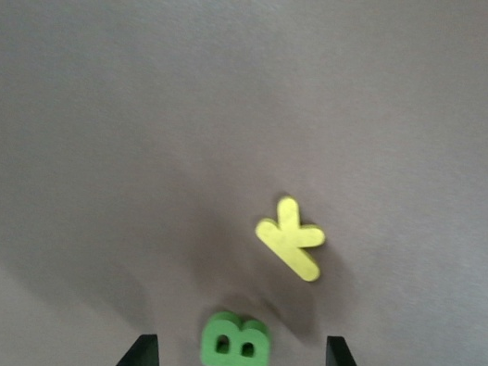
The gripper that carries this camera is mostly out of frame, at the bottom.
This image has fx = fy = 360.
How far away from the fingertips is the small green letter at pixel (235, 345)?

9 millimetres.

